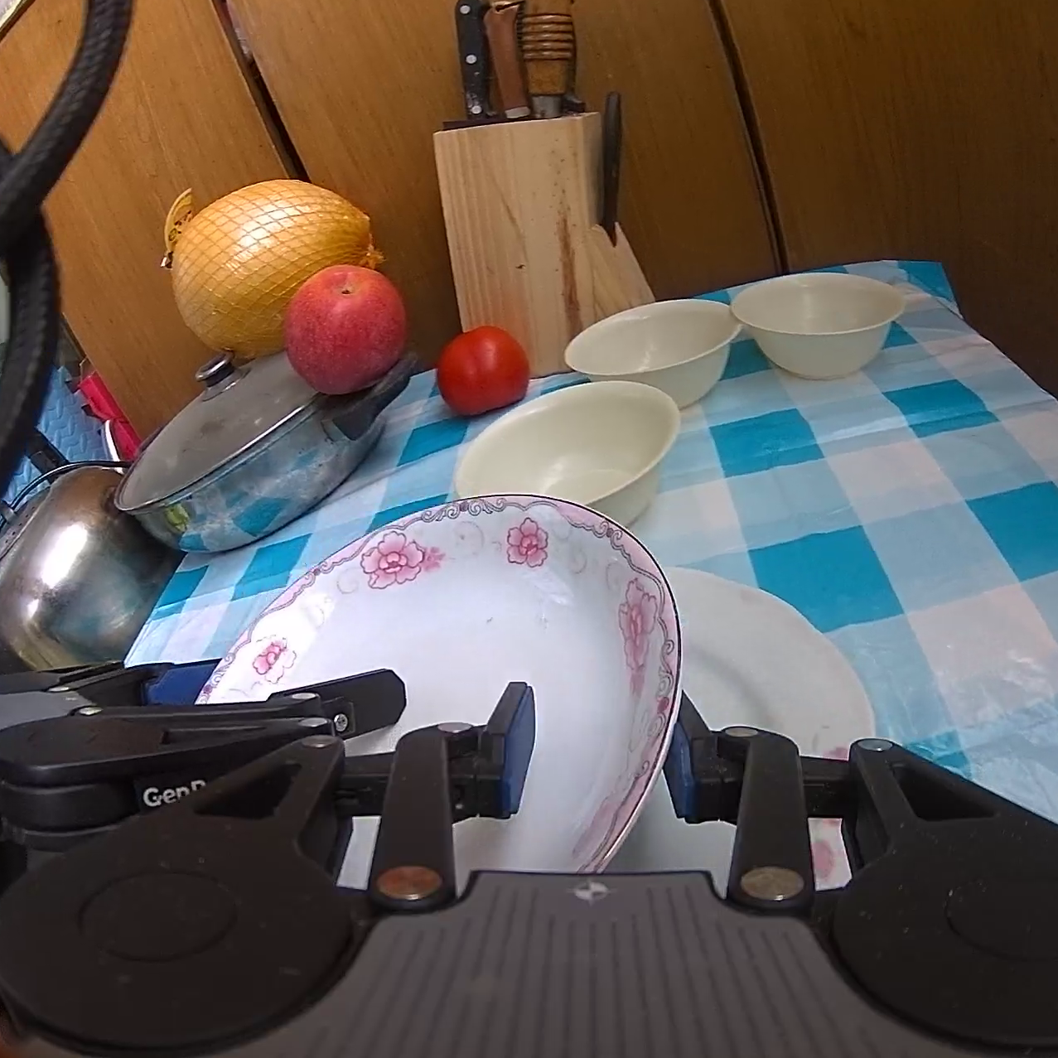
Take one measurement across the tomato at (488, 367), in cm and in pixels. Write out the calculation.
True size ≈ 7.0 cm
Endpoints: (437, 384), (525, 355)
Size in pixels = √((525 - 437)² + (384 - 355)²) = 93 px
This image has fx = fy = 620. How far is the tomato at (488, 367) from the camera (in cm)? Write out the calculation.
Distance = focal length · true size / size in pixels = 620 · 7.0 / 93 = 46.7 cm
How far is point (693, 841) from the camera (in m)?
0.173
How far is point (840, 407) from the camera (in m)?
0.345
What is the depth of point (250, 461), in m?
0.367
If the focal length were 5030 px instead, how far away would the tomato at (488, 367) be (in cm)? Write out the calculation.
Distance = focal length · true size / size in pixels = 5030 · 7.0 / 93 = 378.6 cm
